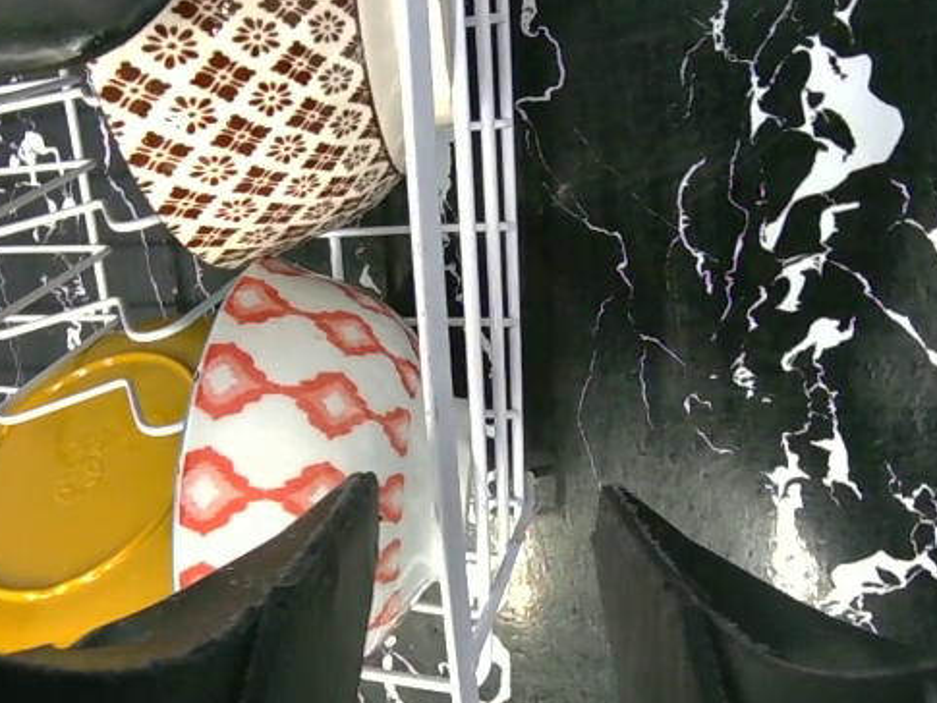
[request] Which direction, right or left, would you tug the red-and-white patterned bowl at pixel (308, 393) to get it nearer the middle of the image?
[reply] right
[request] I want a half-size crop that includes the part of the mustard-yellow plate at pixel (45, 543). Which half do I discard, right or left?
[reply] right
